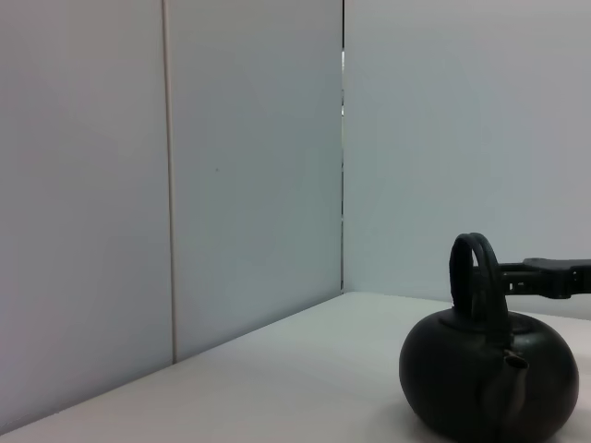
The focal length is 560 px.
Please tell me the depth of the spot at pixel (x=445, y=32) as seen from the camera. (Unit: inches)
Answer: 33.3
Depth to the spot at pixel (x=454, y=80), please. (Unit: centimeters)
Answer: 84.7
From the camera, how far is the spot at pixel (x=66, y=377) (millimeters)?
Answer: 510
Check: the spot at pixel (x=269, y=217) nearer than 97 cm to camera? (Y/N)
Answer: Y
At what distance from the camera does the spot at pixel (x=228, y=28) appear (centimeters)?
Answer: 67.1
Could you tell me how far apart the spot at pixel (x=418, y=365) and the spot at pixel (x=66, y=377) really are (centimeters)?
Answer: 31.1
